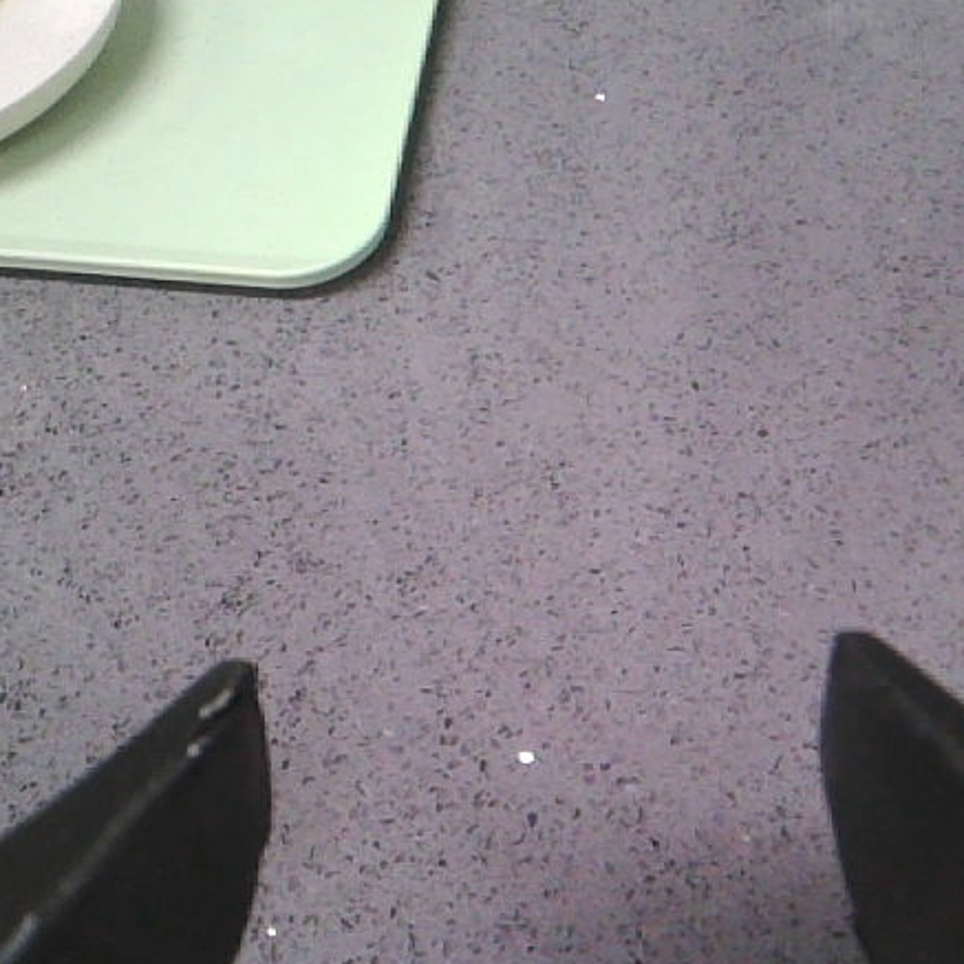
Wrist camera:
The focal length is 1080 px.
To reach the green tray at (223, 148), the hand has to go left.
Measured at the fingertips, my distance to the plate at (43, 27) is 43.6 cm.
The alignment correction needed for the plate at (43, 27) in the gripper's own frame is 20.7 cm left and 6.8 cm up.
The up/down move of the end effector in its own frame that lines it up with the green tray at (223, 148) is 2.6 cm up.
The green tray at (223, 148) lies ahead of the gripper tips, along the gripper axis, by 32.2 cm.
